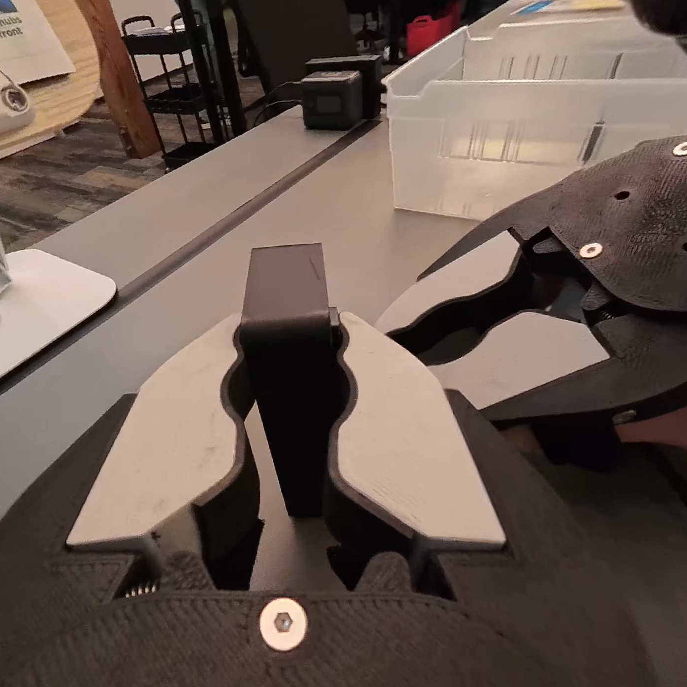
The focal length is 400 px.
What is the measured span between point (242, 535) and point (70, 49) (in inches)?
11.71

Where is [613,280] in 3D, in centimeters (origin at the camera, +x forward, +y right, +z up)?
(12.7, 7.7, 1.8)

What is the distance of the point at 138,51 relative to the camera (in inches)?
75.84

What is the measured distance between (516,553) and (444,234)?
0.304 m

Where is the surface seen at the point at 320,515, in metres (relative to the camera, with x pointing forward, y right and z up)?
(0.169, -0.011, -0.073)

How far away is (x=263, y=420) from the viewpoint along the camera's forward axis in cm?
12.6

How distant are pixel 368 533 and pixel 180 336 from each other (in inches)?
8.94

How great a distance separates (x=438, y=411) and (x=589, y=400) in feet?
0.173

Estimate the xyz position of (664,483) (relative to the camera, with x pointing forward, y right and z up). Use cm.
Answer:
(18.4, 13.2, -5.9)

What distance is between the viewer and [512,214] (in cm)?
16.9

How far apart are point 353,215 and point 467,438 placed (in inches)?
12.55

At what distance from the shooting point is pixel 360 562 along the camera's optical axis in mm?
160

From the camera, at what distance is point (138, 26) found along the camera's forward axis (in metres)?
3.887

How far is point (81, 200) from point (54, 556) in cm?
279.2

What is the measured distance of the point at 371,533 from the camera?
0.069m

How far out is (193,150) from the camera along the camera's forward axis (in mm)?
2373

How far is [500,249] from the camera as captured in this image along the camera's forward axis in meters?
0.161

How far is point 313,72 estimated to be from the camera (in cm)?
54.1
